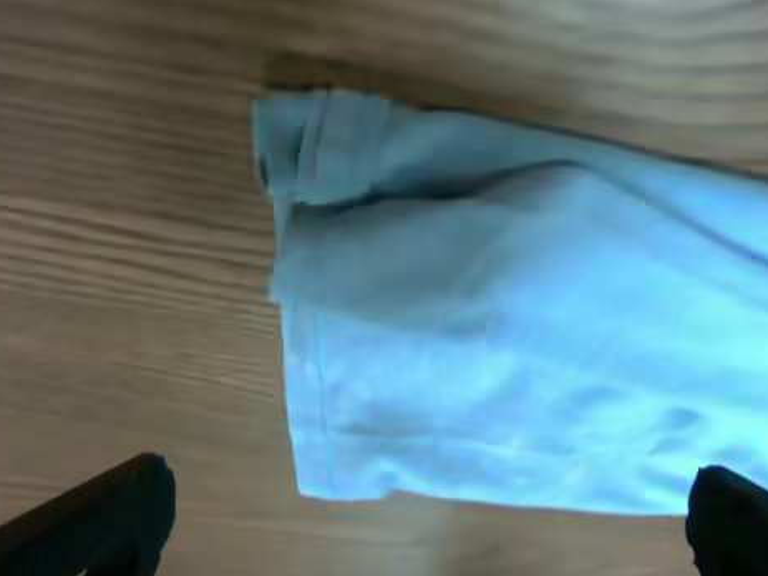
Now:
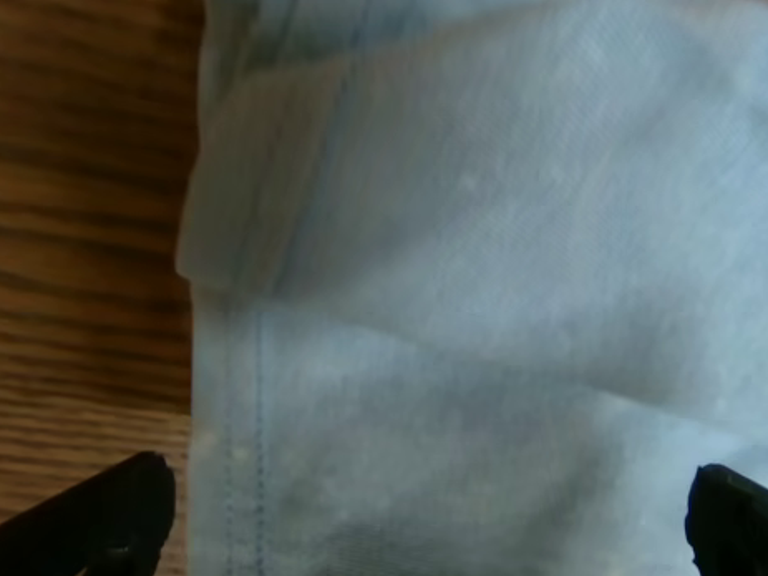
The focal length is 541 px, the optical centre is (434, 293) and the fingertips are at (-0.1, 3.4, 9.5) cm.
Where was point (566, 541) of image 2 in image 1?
[490, 420]
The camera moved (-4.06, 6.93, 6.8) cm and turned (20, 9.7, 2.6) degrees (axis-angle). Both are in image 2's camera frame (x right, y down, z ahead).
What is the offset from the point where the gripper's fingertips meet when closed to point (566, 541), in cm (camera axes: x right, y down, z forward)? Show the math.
In image 1: (490, 420)
Lens distortion: small
Without the rotation = (490, 420) rotated by (-20, -9.7, -2.6) degrees = (410, 645)
Parallax in x = 410 - 566 = -156 px
Pixels from centre = 410 - 434 = -24 px
Depth = (focal length * move right - pixels from centre * move ahead) / parallax = (541 * (-4.06) - (-24) * 6.8) / (-156) = (-2196.46 - (-163.2)) / (-156) = -2033.26 / (-156) = 13.0 cm
Right of the camera = (x - centre x) * depth / focal length = (566 - 434) * 13.0 / 541 = 3.2 cm
Down from the camera = (y - centre y) * depth / focal length = (541 - 293) * 13.0 / 541 = 6.0 cm
From the fingertips = (right, down, depth) - fingertips = (3.2, 6.0, 13.0) - (-0.1, 3.4, 9.5) = (3.3, 2.6, 3.5) cm
If I closed now, would that point be between the fingertips? no
